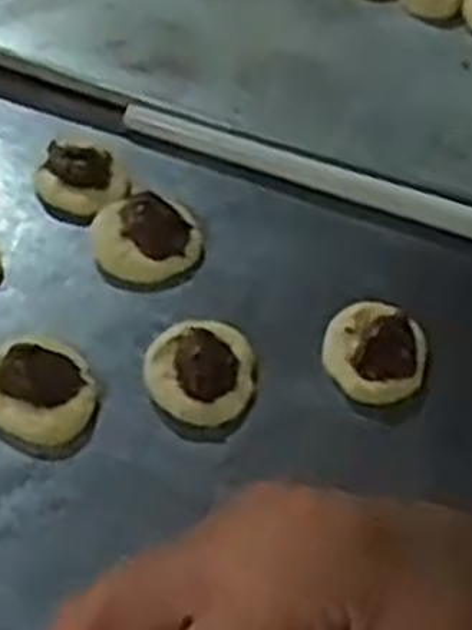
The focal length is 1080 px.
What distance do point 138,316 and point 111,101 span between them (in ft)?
0.656

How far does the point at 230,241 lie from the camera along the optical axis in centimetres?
76.7

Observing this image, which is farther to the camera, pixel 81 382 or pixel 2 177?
pixel 2 177

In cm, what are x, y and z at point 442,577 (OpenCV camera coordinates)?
(3.9, 5.0, 21.2)

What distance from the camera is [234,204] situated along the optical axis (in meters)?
0.788

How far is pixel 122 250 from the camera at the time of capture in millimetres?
739

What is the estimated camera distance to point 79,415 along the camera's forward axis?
66.3cm

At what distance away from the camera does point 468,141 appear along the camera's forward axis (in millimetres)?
853

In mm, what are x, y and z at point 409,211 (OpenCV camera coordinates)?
(125, -75, 792)

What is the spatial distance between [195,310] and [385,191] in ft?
0.557

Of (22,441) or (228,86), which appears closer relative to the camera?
(22,441)

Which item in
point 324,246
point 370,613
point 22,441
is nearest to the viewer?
point 370,613

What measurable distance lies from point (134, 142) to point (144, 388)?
0.233 meters

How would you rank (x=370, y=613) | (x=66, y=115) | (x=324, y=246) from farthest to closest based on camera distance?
1. (x=66, y=115)
2. (x=324, y=246)
3. (x=370, y=613)

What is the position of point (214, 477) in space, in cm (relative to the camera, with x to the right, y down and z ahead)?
(-1.4, 9.9, 66.1)

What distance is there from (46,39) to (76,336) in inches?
11.78

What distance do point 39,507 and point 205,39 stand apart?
1.468ft

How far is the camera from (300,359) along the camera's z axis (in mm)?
718

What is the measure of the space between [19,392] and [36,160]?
230 millimetres

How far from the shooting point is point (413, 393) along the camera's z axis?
695 mm

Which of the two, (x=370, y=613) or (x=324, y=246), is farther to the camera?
(x=324, y=246)

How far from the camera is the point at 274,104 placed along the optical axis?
2.814ft

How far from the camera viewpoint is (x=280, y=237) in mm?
770
